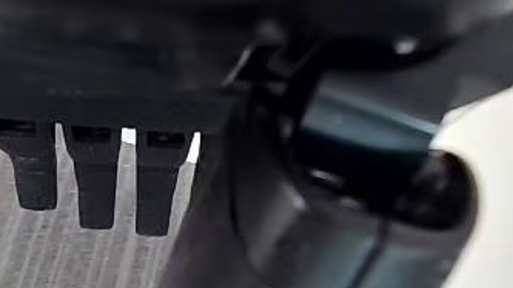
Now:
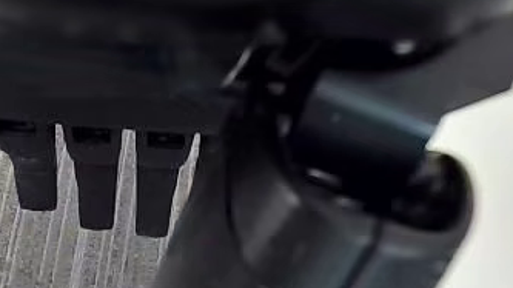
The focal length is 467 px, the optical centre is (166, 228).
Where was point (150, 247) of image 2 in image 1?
out of view
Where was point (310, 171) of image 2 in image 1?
on the gripper
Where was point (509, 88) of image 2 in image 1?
on the gripper
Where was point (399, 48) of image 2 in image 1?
on the gripper
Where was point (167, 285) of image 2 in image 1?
on the gripper
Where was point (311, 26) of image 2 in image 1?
on the gripper
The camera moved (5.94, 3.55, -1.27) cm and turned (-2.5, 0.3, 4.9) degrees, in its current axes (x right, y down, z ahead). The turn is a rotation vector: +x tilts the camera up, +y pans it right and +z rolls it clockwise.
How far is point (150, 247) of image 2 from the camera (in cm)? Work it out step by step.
In image 1: out of view, so can't triangulate
Depth by eye ≈ 63.9 cm
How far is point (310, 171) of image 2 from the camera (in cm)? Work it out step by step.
In image 1: it moves with the camera, so can't triangulate
Depth by eye ≈ 5.6 cm
